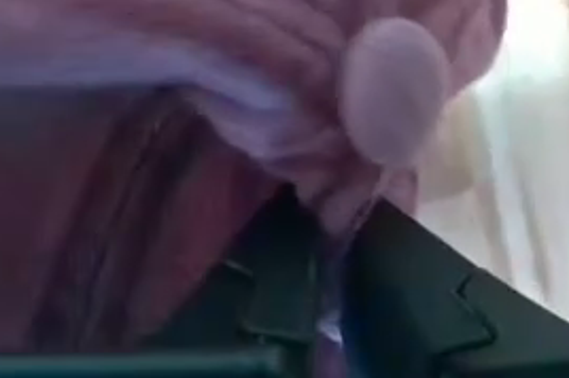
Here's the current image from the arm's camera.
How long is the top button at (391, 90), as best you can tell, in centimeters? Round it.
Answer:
2 cm
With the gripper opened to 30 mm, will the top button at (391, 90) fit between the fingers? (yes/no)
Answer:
yes
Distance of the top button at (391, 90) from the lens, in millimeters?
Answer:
86 mm
